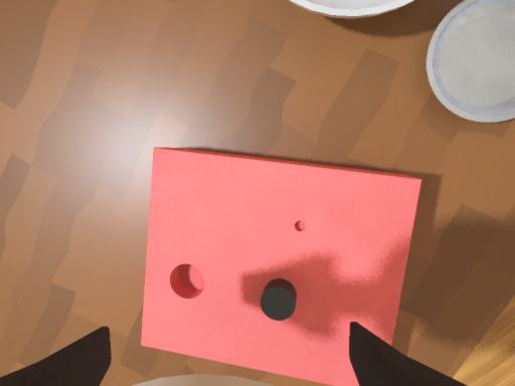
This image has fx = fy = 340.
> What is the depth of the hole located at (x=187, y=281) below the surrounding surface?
1.4cm
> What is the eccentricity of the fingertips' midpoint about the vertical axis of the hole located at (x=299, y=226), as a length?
4.2cm
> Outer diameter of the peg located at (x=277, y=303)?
1.9cm
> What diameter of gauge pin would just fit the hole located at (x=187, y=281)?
2.2cm
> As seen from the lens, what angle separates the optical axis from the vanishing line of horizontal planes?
78 degrees
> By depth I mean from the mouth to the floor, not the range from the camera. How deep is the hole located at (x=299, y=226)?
0.4cm
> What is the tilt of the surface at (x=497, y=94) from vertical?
90 degrees
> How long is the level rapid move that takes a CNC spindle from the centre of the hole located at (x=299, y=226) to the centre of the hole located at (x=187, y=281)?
7.6cm
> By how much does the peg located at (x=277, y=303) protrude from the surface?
1.2cm
